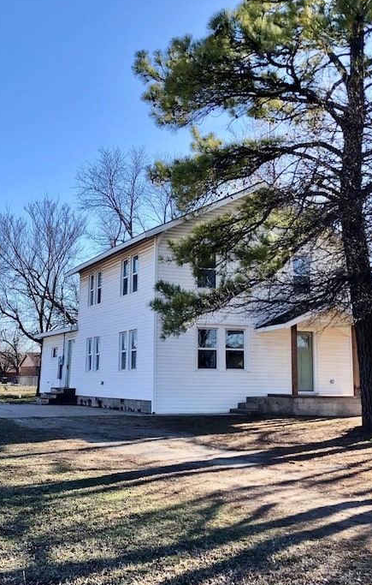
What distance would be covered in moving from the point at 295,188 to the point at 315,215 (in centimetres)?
63

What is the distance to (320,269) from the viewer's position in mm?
11511

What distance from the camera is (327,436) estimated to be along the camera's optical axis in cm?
1223

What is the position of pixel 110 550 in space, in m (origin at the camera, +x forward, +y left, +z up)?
(4.28, 0.56, -1.91)

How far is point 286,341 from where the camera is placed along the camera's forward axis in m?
19.2

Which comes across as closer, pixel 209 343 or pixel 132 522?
pixel 132 522

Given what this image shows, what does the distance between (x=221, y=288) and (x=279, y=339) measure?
7954 mm

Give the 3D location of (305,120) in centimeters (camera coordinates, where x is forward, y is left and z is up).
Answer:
(1095, -235, 337)

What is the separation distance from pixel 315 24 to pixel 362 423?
8653mm

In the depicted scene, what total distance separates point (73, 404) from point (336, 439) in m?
14.3

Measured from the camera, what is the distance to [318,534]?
494 cm

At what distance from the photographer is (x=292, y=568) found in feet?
13.2

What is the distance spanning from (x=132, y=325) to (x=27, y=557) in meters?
14.9

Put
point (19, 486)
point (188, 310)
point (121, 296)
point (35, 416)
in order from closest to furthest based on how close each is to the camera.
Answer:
point (19, 486), point (188, 310), point (35, 416), point (121, 296)

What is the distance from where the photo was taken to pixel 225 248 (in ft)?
38.1

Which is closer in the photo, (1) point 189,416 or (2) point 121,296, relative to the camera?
(1) point 189,416

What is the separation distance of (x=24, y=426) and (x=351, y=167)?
30.1 ft

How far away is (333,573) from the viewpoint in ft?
12.9

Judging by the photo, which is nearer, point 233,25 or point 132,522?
point 132,522

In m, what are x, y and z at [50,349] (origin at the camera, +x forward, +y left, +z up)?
(29.93, 7.19, -2.97)

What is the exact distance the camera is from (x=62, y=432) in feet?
39.6

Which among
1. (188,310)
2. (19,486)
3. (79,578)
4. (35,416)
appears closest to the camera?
(79,578)

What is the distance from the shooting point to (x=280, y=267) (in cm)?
1151
